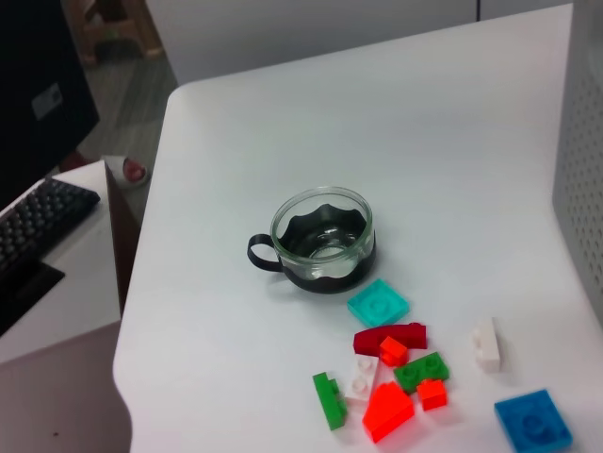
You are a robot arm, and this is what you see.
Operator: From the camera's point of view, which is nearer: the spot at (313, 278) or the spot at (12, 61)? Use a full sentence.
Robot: For the spot at (313, 278) versus the spot at (12, 61), closer to the camera is the spot at (313, 278).
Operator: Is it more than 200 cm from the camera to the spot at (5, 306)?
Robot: no
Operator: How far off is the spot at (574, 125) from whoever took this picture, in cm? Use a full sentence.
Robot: The range from the camera to the spot at (574, 125) is 35.0 cm.
